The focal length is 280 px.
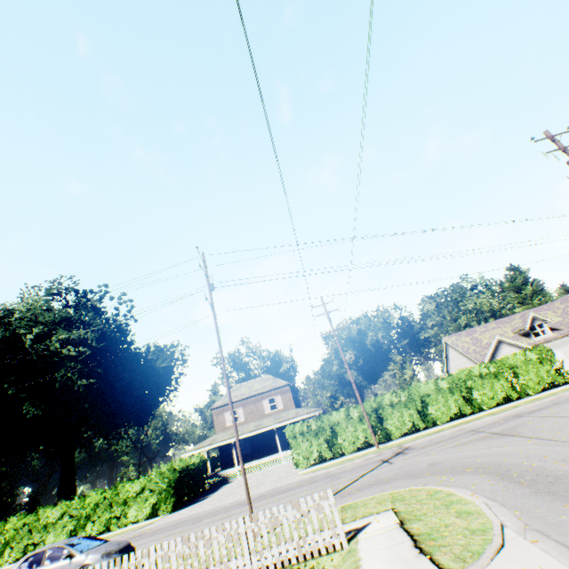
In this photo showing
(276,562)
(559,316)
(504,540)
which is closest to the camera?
(504,540)

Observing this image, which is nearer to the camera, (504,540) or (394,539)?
(504,540)

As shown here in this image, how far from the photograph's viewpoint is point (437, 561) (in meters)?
5.30

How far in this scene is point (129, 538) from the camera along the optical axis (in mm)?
17109

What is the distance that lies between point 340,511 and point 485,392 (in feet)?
60.5

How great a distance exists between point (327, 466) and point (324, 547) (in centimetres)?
1335

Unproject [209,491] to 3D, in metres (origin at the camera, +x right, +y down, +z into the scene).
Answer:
(-7.25, 19.95, 27.45)

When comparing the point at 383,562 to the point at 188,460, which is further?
the point at 188,460

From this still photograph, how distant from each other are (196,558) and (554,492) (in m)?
8.94

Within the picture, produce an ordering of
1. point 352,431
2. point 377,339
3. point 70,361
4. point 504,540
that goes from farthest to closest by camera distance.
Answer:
point 377,339
point 70,361
point 352,431
point 504,540

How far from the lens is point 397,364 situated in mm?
45375

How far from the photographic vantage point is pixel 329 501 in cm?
759

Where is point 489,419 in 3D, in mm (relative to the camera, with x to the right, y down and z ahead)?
(13134, 8633, 18234)

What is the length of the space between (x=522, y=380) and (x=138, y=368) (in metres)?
52.4

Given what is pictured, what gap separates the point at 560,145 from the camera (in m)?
13.6

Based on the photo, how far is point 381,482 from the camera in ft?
38.9

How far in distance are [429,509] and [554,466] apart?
390 centimetres

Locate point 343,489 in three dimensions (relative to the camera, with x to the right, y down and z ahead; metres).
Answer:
(2.65, 9.18, 12.75)

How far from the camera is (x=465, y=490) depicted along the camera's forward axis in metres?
8.35

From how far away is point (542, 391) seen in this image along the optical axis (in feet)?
73.7

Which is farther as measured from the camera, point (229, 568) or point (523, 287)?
point (523, 287)

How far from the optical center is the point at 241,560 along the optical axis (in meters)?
7.30

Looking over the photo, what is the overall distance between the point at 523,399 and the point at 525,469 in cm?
1655
